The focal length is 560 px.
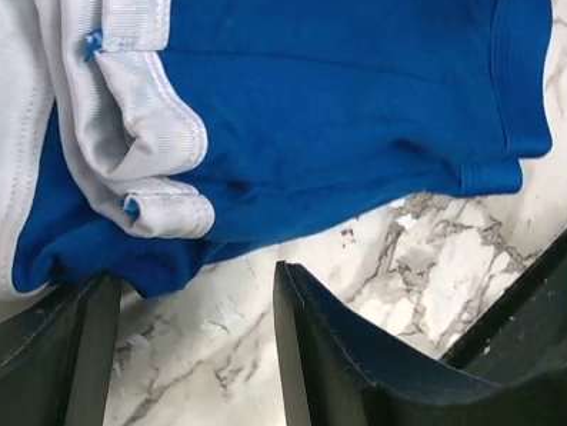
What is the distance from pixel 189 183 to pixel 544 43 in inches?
6.58

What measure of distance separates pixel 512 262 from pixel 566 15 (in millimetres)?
129

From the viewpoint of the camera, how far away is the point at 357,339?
0.304 feet

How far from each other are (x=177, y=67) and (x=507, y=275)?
22.6 cm

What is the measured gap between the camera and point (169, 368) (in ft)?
0.551

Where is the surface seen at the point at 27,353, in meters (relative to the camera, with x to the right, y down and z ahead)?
(-0.038, 0.021, 0.080)

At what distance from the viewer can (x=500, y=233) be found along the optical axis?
28.6 centimetres

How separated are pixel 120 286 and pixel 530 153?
0.169m

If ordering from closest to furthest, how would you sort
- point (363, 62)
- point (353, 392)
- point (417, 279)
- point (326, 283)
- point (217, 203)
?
point (353, 392) < point (217, 203) < point (363, 62) < point (326, 283) < point (417, 279)

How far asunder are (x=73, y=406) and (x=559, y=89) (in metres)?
0.293

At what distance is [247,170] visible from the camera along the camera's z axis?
5.59 inches

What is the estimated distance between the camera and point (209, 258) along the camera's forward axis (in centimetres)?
16.4

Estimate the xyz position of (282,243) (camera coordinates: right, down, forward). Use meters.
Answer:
(-0.001, 0.010, 0.191)

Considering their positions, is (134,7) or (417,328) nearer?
(134,7)

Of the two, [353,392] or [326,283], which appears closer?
[353,392]

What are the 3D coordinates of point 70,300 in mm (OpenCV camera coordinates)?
(-42, 17, 106)

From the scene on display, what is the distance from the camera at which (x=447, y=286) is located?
0.860 ft

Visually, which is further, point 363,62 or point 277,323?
point 363,62

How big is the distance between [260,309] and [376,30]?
0.097 metres

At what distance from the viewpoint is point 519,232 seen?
0.299 metres

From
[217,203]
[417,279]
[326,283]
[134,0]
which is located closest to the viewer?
[134,0]

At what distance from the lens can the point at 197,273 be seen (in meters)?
0.170

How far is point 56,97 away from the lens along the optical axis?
120 millimetres
